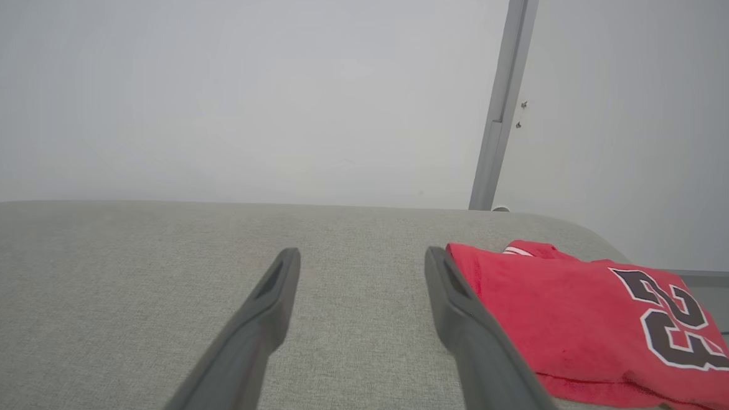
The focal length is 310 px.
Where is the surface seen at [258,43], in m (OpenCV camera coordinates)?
(-0.185, -0.282, 0.525)

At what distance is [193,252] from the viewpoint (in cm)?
34.6

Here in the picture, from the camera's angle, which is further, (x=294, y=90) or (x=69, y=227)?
(x=294, y=90)

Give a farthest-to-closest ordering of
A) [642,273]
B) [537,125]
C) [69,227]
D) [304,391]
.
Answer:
1. [537,125]
2. [69,227]
3. [642,273]
4. [304,391]

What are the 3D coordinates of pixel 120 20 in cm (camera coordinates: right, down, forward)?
(-42.2, -32.1, 50.0)

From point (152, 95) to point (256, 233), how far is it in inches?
15.77

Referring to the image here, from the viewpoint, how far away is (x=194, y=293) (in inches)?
11.32

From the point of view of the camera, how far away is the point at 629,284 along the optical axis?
0.270 meters

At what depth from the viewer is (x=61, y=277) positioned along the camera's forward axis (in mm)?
308

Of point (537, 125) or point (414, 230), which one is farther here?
point (537, 125)

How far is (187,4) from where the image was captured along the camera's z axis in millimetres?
492

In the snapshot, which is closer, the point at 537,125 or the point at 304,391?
the point at 304,391

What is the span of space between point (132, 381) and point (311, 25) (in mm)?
533

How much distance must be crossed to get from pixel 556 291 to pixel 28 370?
0.423 meters

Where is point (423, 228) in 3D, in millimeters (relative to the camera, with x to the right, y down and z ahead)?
(78, 32, 413)

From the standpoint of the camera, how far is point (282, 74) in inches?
21.64

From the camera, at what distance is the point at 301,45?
0.527 metres

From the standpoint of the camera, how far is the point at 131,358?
0.229m

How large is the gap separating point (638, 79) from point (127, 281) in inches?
35.45

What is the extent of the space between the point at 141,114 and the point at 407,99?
51.4 centimetres

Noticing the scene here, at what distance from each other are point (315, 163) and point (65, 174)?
548mm

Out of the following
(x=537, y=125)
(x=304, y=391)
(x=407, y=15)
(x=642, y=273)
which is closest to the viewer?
(x=304, y=391)

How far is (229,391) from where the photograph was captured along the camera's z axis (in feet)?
0.192
